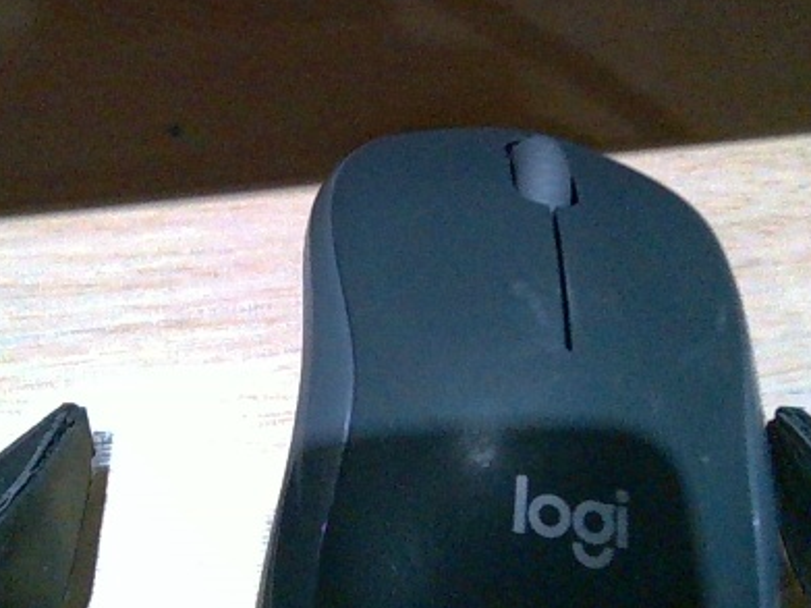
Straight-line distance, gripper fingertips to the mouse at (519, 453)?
It measures 1.6 cm.

